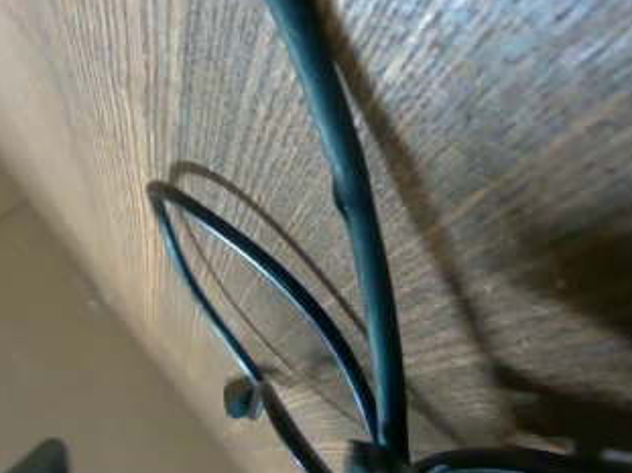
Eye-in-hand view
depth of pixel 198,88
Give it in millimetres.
Around 109 millimetres.
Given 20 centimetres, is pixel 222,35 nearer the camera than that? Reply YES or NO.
YES.
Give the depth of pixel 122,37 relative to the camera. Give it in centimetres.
Around 12.1 centimetres.
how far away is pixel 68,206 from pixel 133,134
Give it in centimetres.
Around 25.9 centimetres.
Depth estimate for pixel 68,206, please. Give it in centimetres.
Around 39.5 centimetres.
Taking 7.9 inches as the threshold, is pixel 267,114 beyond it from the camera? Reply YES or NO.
NO.
